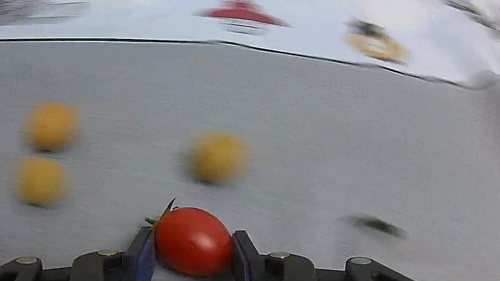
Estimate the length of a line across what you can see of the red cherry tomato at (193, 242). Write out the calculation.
Actual size ≈ 2.5 cm
Endpoints: (193, 207), (193, 275)
Size in the image = 275 - 207 = 68 px
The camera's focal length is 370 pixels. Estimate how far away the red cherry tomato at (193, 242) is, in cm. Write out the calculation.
Distance from the camera = focal length * actual size / size in the image = 370 * 2.5 / 68 = 13.6 cm
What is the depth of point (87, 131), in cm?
22.0
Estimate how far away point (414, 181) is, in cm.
20.4
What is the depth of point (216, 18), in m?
0.335
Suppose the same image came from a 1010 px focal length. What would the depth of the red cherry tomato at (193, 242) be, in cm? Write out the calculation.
Distance from the camera = focal length * actual size / size in the image = 1010 * 2.5 / 68 = 37.1 cm
